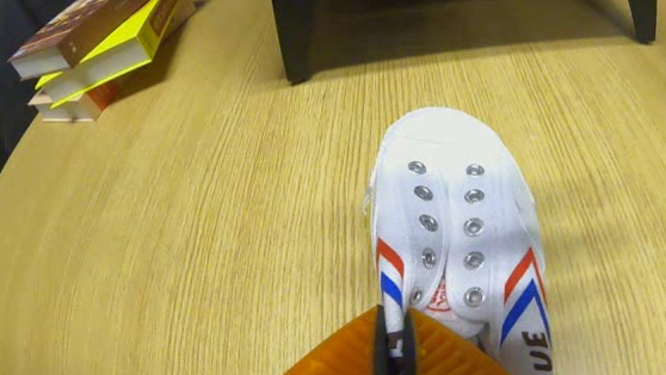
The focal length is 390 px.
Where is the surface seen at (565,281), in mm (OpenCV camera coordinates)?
(123, 62, 181)

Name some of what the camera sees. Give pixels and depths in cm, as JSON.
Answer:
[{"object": "tabletop", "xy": [197, 213], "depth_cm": 28.4}]

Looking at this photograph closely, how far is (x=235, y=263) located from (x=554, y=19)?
36.4 centimetres

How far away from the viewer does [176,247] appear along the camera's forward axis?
27.2 centimetres

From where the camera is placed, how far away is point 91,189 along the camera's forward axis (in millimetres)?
344

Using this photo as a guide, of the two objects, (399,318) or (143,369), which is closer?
(399,318)

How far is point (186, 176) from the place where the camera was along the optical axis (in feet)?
1.016

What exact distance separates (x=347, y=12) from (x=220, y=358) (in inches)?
14.99

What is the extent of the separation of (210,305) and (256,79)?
234 mm

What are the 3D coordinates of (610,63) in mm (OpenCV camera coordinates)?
(226, -115, 248)

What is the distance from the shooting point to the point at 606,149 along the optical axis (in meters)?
0.212

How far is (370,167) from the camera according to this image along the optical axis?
261 mm

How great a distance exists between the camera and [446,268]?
15.5 cm

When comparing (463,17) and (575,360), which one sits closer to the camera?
(575,360)

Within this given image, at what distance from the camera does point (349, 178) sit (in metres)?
0.261

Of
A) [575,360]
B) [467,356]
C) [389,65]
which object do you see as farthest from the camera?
[389,65]

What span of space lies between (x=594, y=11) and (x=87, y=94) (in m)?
0.579

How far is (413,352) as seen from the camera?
11.3 centimetres
